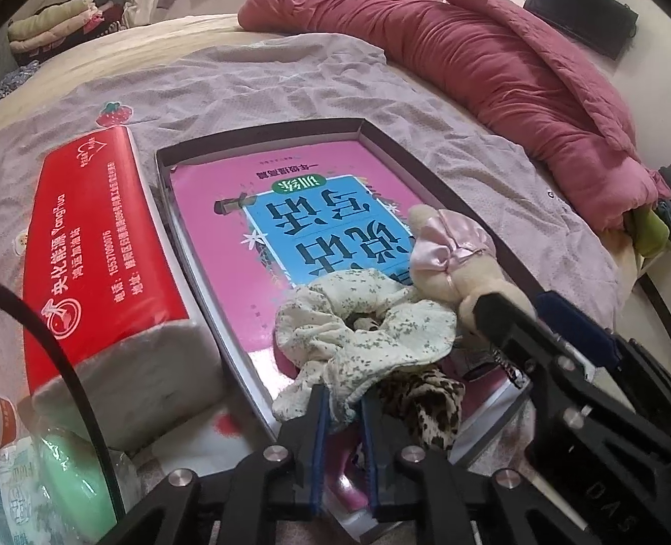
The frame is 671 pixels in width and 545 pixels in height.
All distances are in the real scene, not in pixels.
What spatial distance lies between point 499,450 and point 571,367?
121 millimetres

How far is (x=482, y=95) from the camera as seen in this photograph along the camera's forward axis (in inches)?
20.87

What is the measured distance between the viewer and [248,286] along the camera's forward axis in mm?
192

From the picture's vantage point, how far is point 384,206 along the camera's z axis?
27.3cm

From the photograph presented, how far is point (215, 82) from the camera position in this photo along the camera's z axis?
0.38 m

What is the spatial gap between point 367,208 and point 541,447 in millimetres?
231

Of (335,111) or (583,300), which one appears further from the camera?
(335,111)

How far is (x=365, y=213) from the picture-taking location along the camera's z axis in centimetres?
26.1

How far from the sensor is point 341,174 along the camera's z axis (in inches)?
11.43

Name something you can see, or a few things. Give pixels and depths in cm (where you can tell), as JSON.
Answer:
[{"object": "red tissue pack", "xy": [92, 251], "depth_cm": 9.5}, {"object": "pink book", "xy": [269, 194], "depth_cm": 25.0}, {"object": "shallow dark-rimmed tray", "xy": [392, 147], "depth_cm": 30.6}, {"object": "black cable", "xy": [66, 378]}, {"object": "leopard-print scrunchie", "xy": [427, 402], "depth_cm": 11.1}, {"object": "floral scrunchie", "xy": [366, 332]}]

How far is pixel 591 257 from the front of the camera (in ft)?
1.05

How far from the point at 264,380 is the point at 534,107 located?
2.017 feet

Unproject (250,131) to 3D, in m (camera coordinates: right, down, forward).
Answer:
(-0.081, -0.136, 0.269)

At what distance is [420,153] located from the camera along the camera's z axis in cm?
32.8

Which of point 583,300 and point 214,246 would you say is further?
point 583,300

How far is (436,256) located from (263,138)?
0.702 feet

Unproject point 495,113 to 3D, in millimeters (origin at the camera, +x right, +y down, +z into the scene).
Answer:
(314, -333, 512)

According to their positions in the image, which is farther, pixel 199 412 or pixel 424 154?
pixel 424 154
